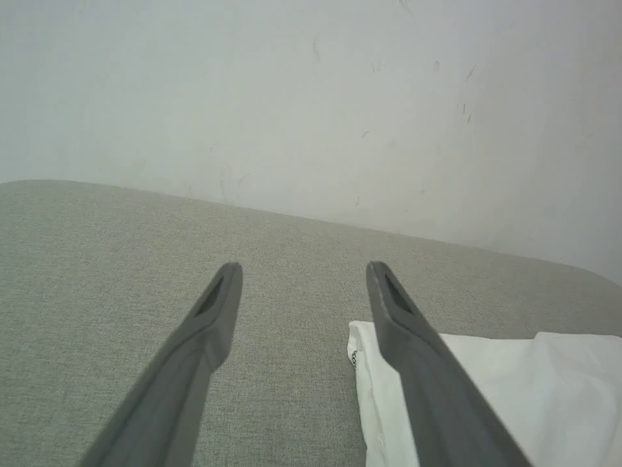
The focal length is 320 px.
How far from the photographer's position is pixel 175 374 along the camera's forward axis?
6.6 cm

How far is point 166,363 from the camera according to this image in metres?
0.068

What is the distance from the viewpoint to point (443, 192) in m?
0.632

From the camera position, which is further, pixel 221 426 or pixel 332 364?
pixel 332 364

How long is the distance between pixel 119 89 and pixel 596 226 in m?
1.010

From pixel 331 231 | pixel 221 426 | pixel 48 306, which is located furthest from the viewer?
pixel 331 231

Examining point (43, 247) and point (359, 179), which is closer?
point (43, 247)

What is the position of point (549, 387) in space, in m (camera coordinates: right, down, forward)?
(0.191, 0.124, 0.249)

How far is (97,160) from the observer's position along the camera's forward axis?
0.545 metres

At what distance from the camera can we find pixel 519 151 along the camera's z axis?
23.65 inches

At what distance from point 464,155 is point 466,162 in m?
0.015

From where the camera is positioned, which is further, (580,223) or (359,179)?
(580,223)

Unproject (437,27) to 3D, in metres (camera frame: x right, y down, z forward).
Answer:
(0.198, -0.322, 0.480)

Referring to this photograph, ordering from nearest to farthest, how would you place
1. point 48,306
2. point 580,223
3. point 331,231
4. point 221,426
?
point 221,426, point 48,306, point 331,231, point 580,223

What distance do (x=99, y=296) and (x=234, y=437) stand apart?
15.5 centimetres

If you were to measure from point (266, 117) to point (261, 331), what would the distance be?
38.6 cm

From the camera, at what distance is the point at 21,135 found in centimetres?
51.1

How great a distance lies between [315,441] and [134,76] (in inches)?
21.18

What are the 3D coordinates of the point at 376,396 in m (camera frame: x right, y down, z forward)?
(0.044, 0.109, 0.214)

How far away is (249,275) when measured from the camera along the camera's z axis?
311mm

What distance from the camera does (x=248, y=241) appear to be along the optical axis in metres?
0.364

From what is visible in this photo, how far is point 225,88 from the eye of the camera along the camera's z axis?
0.500 metres

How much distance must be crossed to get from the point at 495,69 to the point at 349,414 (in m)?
0.577
